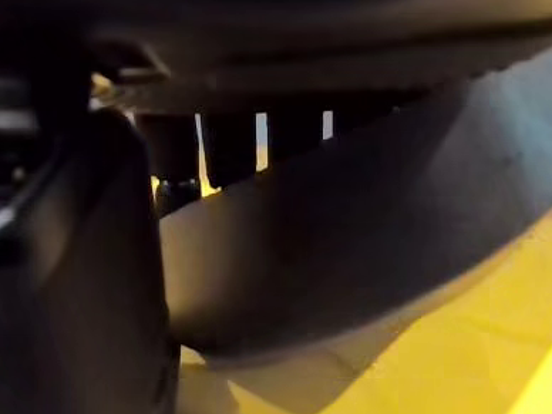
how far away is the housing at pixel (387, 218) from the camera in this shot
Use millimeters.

77mm

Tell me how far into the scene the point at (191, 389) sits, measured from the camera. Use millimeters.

121mm

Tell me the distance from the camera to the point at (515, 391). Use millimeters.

134mm

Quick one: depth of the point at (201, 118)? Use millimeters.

109mm

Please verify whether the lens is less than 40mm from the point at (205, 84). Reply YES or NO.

NO

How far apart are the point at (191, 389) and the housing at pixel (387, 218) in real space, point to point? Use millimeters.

78mm

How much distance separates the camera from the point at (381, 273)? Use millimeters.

78mm

